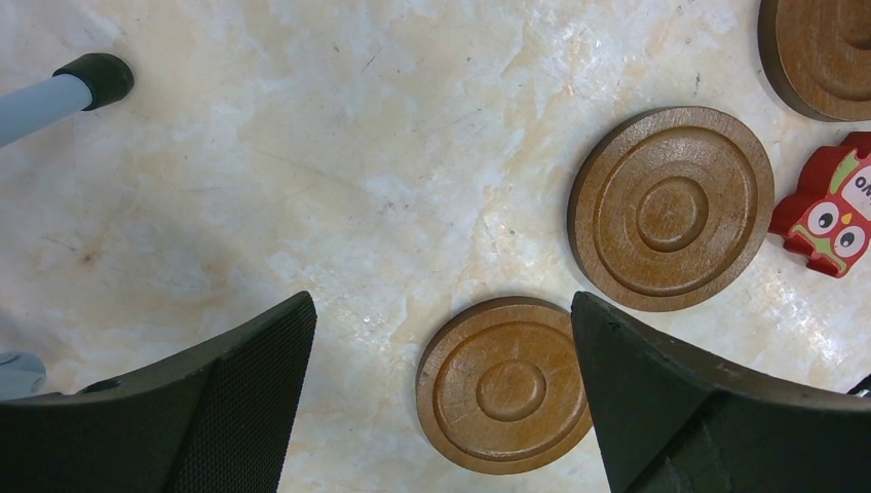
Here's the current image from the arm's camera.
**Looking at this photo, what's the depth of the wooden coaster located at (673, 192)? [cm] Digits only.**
23.4

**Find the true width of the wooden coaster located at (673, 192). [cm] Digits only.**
11.1

